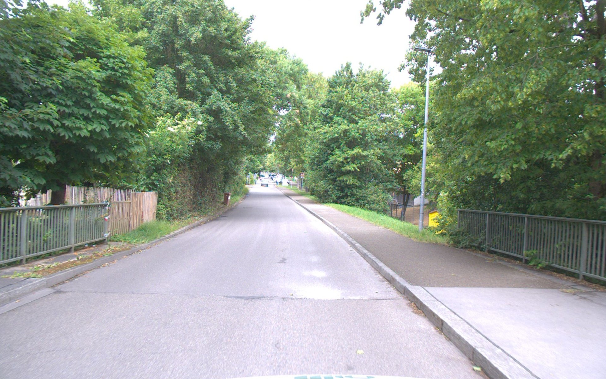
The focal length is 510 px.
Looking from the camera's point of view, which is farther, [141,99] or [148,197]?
[148,197]

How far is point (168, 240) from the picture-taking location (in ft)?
50.7

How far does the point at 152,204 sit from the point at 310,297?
11406 millimetres

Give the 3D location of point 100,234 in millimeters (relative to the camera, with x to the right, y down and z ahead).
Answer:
(-5155, 1127, 12643)

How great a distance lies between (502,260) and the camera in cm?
1129

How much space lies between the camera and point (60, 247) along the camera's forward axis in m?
10.4

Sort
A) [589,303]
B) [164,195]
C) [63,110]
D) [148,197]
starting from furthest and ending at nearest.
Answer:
[164,195] → [148,197] → [63,110] → [589,303]

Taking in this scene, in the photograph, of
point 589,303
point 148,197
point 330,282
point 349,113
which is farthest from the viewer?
point 349,113

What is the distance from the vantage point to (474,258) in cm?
1127

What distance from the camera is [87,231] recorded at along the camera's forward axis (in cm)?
1176

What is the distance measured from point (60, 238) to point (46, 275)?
2.11 metres

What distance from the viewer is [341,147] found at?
4496 centimetres

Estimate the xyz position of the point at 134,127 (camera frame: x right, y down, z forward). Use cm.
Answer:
(-398, -130, 1172)

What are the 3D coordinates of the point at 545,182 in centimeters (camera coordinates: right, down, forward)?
(562, -9, 1208)

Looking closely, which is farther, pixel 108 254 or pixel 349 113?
pixel 349 113

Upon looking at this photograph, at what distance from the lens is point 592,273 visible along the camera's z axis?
837 centimetres

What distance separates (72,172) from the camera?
1225 centimetres

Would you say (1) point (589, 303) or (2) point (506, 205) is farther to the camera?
(2) point (506, 205)

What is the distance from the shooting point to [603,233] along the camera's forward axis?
26.5 feet

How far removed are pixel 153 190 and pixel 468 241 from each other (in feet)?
35.7

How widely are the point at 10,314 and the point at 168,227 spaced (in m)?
10.7

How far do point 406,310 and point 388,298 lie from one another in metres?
0.75

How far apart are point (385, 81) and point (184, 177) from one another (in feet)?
90.5
